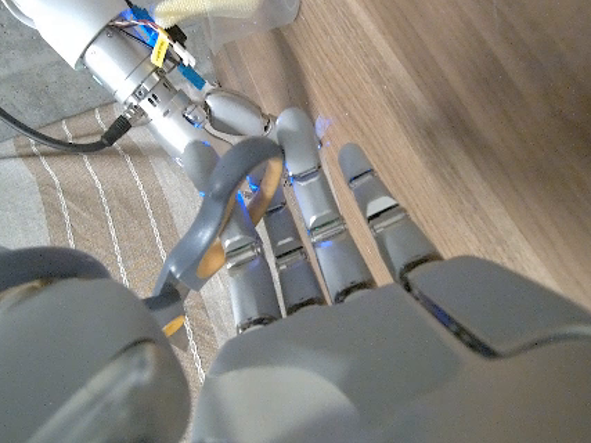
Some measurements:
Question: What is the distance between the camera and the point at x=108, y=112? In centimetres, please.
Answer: 96.0 centimetres

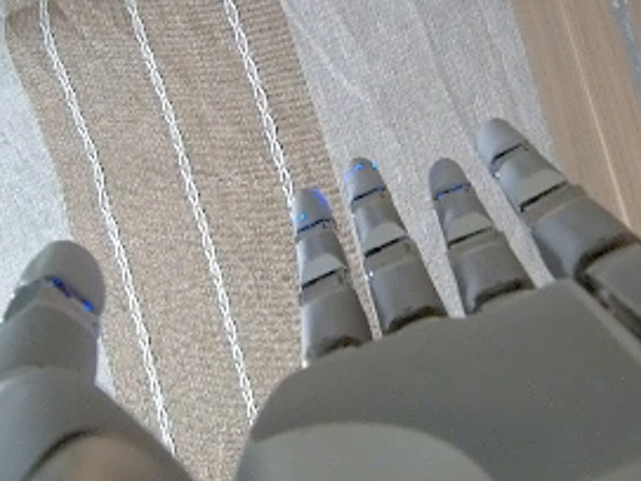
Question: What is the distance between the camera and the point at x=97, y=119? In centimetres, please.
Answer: 61.4 centimetres

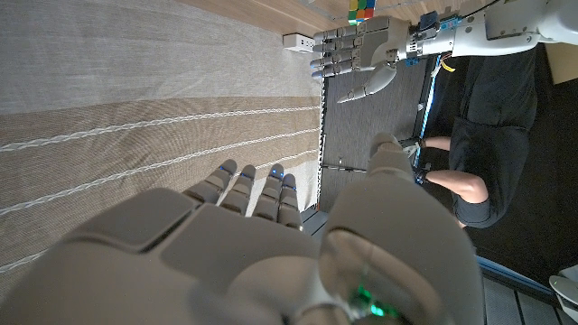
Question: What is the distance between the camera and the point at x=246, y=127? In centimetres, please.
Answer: 77.7 centimetres

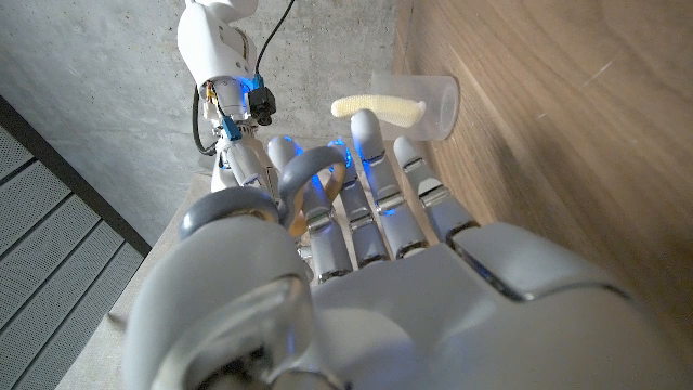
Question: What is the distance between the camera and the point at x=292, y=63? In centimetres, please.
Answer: 82.2 centimetres

